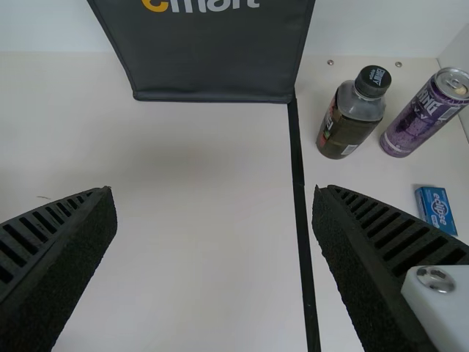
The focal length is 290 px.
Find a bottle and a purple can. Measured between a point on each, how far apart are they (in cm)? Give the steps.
Bottle: pixel (352, 114), depth ≈ 38.6 cm
Purple can: pixel (425, 114), depth ≈ 39.9 cm
Offset in the image plane ≈ 10.9 cm
Depth offset = 39.9 − 38.6 = 1.3 cm
Distance = √(offset in the image plane² + depth offset²) = √(10.9² + 1.3²) = 11.0 cm
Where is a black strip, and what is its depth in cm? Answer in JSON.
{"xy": [300, 197], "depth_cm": 46.4}
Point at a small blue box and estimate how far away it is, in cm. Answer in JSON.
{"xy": [437, 210], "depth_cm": 43.6}
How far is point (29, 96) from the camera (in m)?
0.541
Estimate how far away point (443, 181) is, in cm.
47.9
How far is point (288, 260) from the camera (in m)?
0.422
